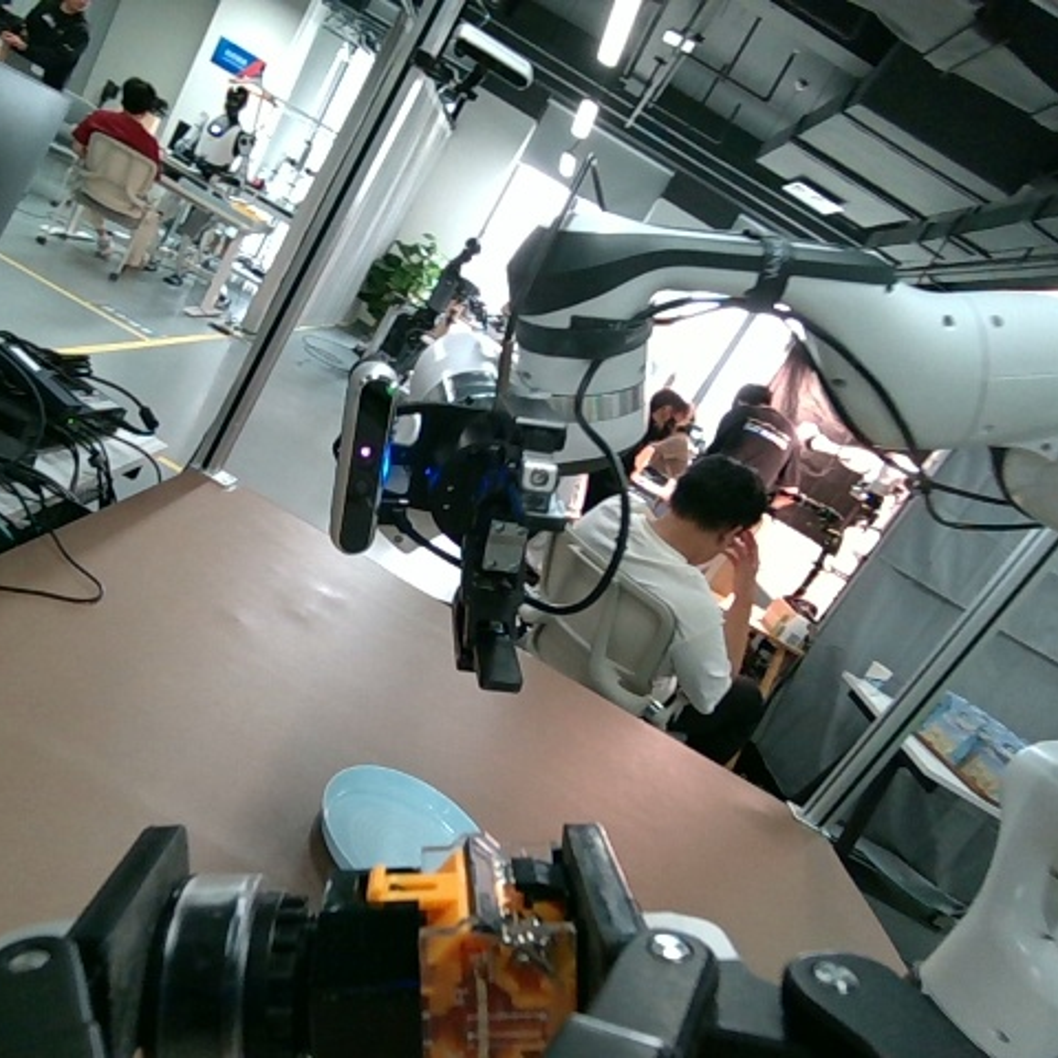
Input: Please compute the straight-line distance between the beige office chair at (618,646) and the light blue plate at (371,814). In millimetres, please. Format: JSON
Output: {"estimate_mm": 1419}
